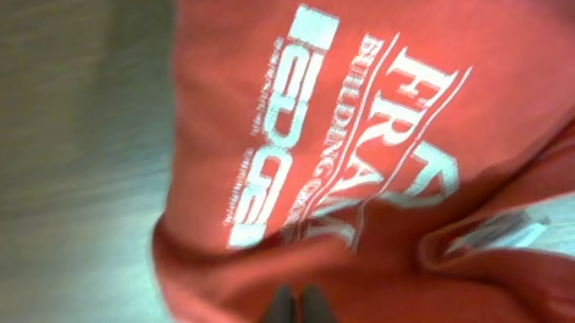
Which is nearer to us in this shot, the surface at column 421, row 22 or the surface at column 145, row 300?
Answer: The surface at column 421, row 22.
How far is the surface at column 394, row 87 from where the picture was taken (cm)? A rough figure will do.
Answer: 15 cm.
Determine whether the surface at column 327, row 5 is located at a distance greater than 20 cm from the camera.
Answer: No.
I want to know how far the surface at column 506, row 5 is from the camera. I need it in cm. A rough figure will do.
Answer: 14 cm.
